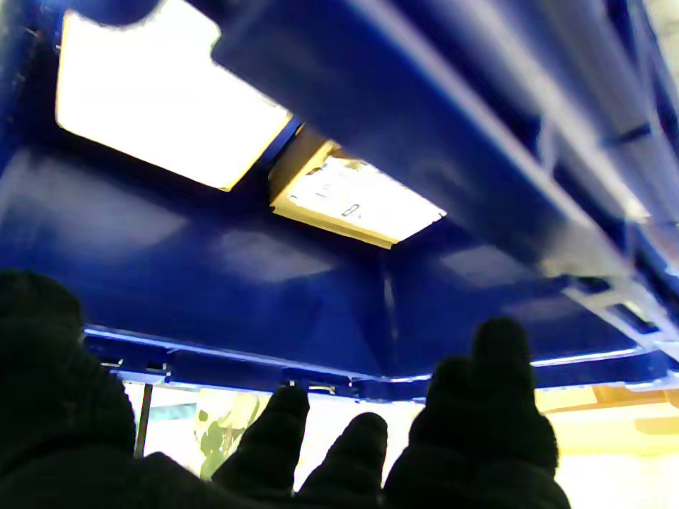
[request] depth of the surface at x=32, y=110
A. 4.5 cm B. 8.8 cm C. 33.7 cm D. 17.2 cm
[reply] D
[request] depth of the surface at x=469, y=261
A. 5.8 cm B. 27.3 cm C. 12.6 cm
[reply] B
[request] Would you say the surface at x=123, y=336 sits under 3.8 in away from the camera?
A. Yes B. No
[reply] B
